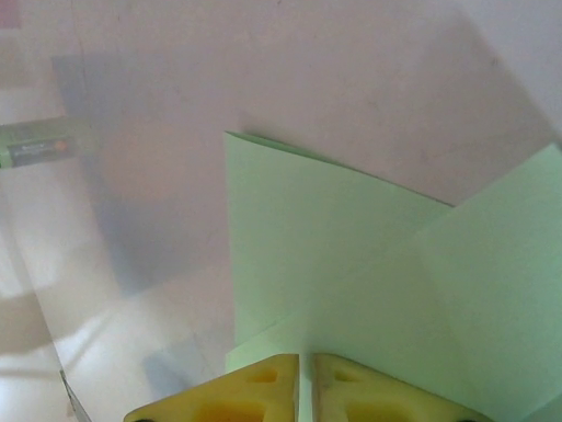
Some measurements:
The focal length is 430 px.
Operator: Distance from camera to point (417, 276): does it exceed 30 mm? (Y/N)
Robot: Y
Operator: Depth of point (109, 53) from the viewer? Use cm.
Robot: The camera is 14.2 cm from point (109, 53).
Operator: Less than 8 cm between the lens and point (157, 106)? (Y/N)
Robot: N
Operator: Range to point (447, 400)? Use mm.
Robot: Roughly 68 mm.
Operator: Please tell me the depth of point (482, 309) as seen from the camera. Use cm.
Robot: Close to 5.8 cm.
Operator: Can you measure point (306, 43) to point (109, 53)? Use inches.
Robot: Estimated: 3.7 in.
